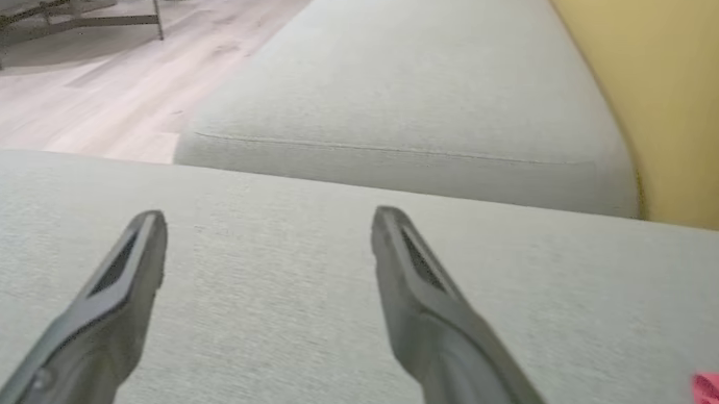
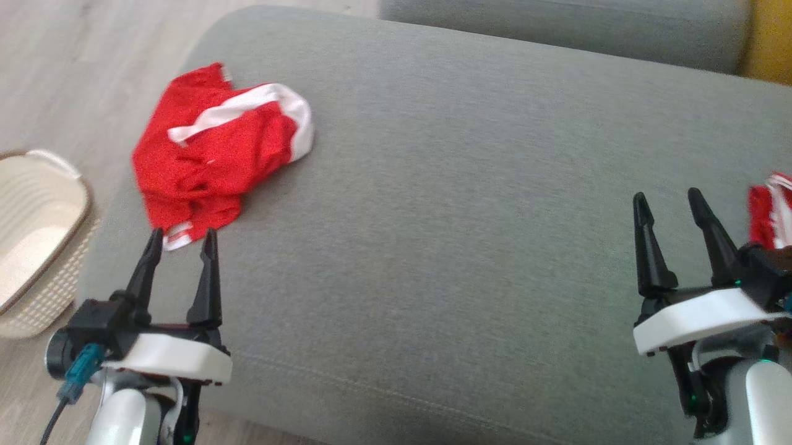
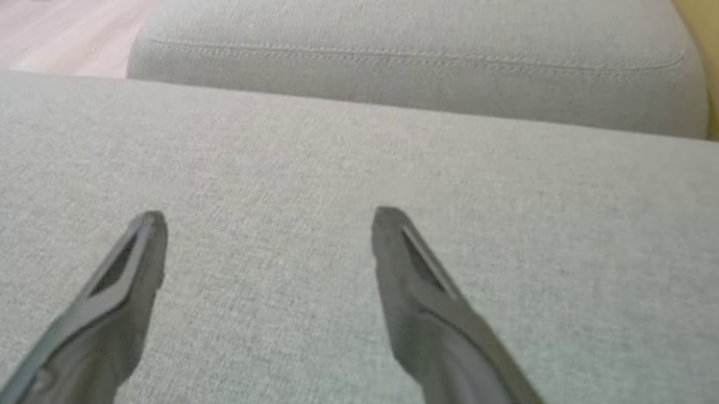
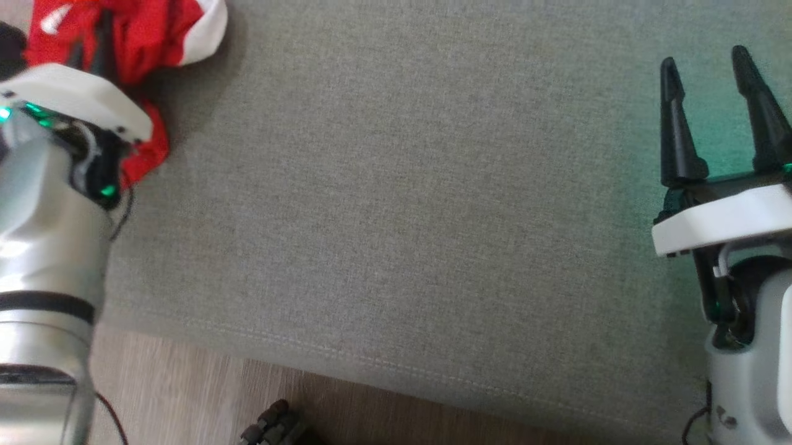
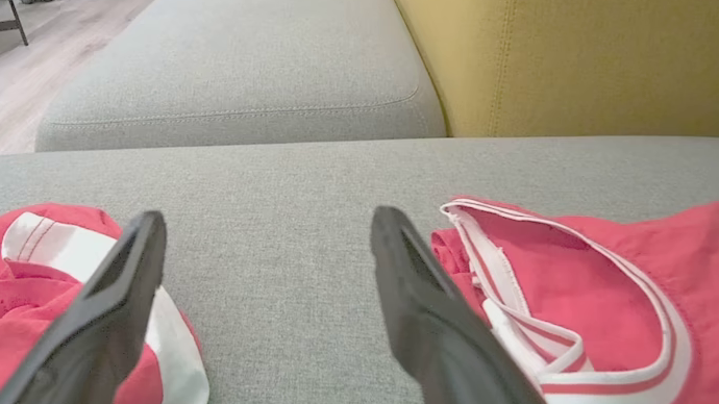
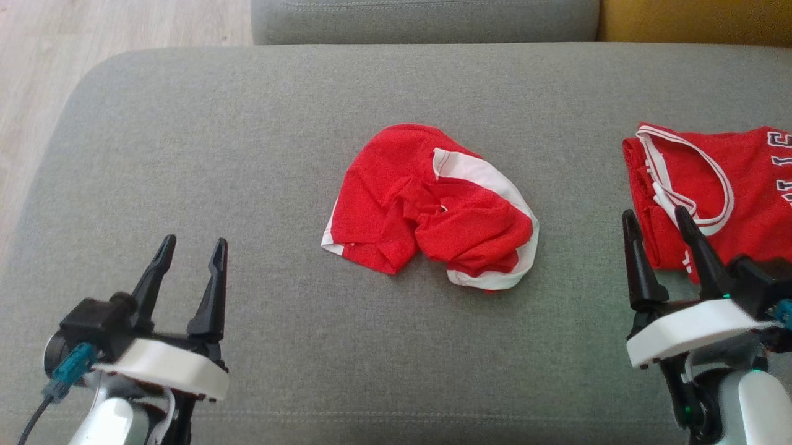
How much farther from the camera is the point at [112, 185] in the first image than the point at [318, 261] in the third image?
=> 0.248 meters.
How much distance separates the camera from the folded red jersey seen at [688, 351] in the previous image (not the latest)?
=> 0.238 meters.
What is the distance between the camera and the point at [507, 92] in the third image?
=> 0.461 meters.
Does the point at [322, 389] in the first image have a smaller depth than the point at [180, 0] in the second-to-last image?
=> Yes.
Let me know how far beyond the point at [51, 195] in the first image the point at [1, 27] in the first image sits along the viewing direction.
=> 2.071 meters.
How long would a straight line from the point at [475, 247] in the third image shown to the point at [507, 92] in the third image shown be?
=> 0.276 meters.
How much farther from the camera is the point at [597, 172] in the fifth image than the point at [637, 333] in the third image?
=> 0.242 meters.
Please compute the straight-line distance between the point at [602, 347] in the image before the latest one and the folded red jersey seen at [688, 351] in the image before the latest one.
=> 0.032 meters.
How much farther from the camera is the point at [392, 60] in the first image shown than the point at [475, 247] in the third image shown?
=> 0.535 meters.
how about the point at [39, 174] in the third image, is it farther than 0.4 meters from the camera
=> No.
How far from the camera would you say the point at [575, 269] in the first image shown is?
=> 0.366 meters.
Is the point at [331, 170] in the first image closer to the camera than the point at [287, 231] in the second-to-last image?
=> No.
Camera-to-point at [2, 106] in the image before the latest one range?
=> 1.511 meters.
